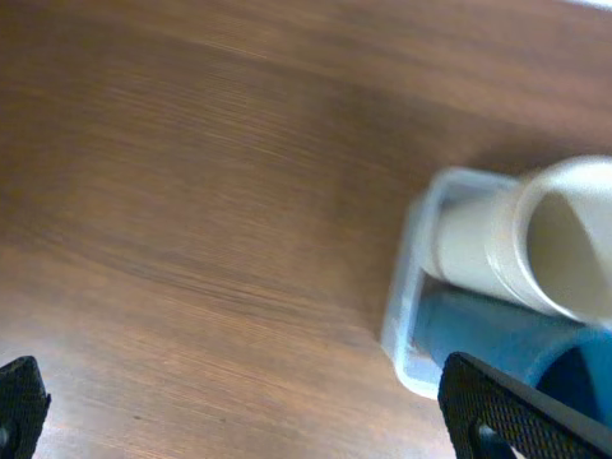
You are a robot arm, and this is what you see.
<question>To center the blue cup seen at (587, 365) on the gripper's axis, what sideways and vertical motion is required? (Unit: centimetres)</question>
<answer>Move the gripper 21.6 cm to the right and 11.9 cm down.</answer>
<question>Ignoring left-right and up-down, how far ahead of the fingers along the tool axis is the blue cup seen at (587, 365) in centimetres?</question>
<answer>12.5 cm more.</answer>
